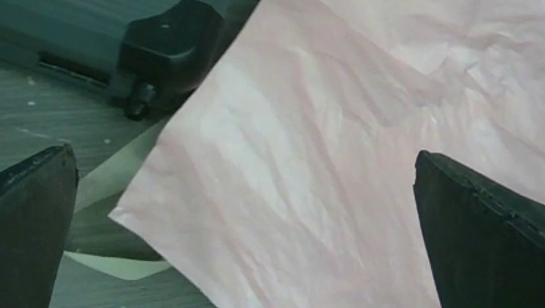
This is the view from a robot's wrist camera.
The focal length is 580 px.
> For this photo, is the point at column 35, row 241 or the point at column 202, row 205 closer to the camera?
The point at column 35, row 241, it seems.
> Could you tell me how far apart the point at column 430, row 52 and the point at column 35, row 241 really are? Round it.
Straight line: 41 cm.
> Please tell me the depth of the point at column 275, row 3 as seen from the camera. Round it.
39 cm or so.
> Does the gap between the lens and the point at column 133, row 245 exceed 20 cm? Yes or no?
Yes.
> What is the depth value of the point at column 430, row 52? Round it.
48 cm.
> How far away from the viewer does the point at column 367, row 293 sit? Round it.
39 cm or so.
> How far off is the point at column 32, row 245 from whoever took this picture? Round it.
Around 12 cm.
